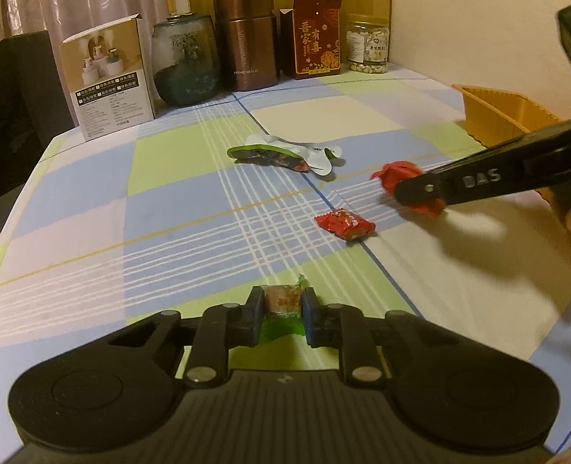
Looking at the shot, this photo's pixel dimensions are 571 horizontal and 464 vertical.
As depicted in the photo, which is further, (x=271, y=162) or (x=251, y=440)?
(x=271, y=162)

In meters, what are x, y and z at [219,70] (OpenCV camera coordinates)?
(-0.117, -0.285, 0.432)

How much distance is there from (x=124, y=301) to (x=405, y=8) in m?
0.799

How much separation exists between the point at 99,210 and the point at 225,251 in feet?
0.511

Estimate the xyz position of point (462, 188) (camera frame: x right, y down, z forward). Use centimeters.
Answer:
(8.9, -2.1, 12.1)

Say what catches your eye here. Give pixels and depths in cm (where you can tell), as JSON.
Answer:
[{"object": "orange tray", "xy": [500, 112]}, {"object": "smaller red candy", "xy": [345, 225], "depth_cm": 19.9}, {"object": "green-wrapped candy", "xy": [283, 302], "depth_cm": 14.3}, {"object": "checked tablecloth", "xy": [122, 220], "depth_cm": 23.3}]

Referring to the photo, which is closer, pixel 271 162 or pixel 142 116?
pixel 271 162

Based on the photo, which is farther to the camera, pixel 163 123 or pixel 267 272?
pixel 163 123

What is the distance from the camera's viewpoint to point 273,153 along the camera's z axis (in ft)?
0.888

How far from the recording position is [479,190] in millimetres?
113

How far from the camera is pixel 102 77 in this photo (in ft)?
1.044

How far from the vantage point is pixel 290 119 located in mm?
366

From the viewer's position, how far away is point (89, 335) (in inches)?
5.93

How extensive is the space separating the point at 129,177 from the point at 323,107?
28.6 cm

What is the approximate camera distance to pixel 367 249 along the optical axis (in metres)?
0.201

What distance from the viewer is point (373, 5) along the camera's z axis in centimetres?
50.8

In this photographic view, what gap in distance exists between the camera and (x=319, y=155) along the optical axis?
0.254 m

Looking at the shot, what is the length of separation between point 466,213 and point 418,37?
0.563m
